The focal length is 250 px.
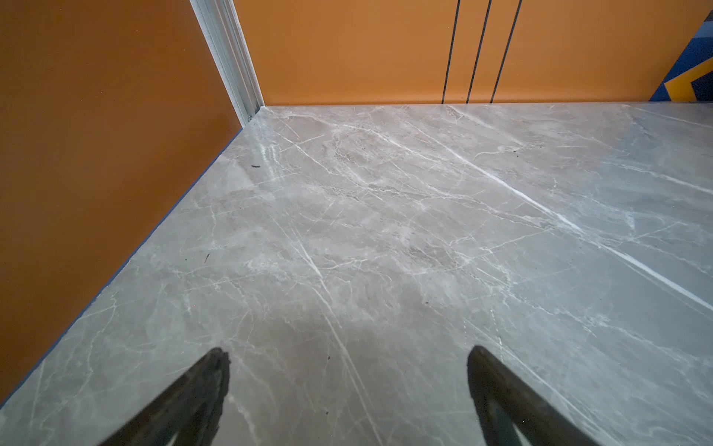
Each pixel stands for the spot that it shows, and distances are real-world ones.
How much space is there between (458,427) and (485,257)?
0.11 metres

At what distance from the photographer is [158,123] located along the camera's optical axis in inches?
11.25

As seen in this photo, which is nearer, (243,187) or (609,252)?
(609,252)

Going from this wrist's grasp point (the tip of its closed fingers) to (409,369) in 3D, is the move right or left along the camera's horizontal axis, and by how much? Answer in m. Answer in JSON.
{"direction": "right", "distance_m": 0.039}

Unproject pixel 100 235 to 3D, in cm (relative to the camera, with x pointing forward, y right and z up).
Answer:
(22.8, -22.6, -1.4)

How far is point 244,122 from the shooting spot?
44.4cm

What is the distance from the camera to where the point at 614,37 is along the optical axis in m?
0.32

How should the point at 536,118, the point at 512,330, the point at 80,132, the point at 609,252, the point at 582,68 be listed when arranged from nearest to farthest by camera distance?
the point at 512,330, the point at 609,252, the point at 80,132, the point at 536,118, the point at 582,68

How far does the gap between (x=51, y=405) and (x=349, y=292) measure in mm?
205

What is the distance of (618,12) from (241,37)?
1.664 feet

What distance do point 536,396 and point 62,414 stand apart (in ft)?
0.85

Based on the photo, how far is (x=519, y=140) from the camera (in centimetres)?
29.3

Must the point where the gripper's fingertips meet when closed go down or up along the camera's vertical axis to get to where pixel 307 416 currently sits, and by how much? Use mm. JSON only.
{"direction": "down", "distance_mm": 55}

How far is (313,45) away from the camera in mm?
391

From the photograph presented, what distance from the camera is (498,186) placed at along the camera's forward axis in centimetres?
24.7

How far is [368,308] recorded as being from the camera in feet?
0.59

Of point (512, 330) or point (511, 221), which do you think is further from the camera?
point (511, 221)

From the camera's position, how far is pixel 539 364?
5.81 inches

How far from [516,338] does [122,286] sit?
309mm

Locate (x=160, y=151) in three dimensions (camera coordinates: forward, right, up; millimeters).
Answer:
(285, -214, 71)

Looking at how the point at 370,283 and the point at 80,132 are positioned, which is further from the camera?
the point at 80,132

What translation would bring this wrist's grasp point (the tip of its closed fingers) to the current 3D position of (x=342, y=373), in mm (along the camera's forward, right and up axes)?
(62, -2, -39)

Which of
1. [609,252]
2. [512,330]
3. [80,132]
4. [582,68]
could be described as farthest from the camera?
[582,68]

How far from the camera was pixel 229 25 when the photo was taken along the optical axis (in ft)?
1.24

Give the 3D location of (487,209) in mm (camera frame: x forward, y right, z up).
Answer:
(229, 128, 8)

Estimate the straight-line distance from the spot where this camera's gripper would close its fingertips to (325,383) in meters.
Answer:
0.07

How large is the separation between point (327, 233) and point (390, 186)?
0.09 metres
